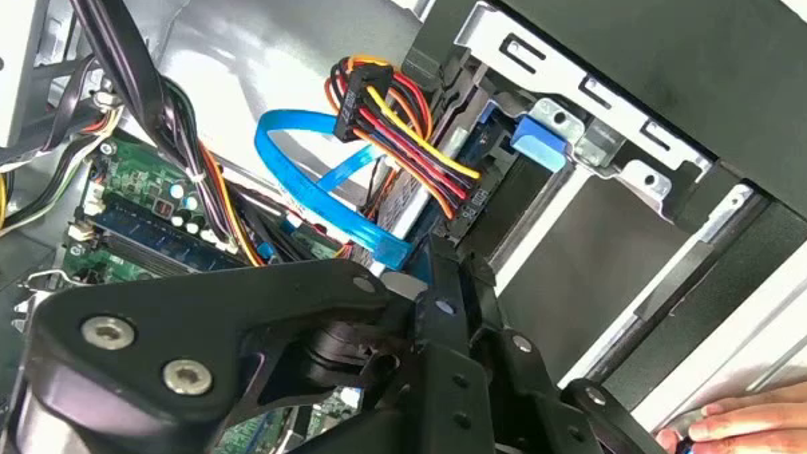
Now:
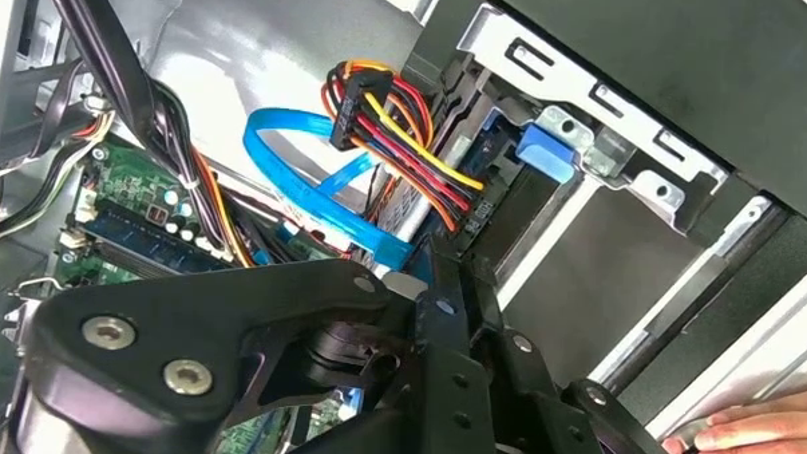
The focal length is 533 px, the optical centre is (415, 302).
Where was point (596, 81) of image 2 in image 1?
[585, 74]
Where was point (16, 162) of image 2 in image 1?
[29, 156]
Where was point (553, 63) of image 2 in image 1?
[544, 57]
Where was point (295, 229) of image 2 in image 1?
[298, 222]
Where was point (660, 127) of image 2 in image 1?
[646, 118]
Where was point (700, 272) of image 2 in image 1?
[686, 257]
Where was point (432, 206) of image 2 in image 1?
[432, 196]
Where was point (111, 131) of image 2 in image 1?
[119, 127]
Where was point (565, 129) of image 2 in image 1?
[557, 120]
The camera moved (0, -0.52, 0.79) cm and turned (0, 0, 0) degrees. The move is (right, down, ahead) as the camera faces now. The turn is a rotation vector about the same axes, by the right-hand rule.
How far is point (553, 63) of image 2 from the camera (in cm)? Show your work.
Same point in image 1: (544, 57)
Lens distortion: small
Corrected for the turn = (544, 57) rotated by (0, 0, 0) degrees = (544, 57)
Parallax in x = 544 - 553 = -9 px, too small to triangulate
Depth by eye ≈ 13.0 cm
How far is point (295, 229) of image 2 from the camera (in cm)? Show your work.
Same point in image 1: (298, 222)
Lens distortion: small
Corrected for the turn = (298, 222) rotated by (0, 0, 0) degrees = (298, 222)
Parallax in y = 222 - 229 = -7 px, too small to triangulate
Depth by eye ≈ 26.6 cm
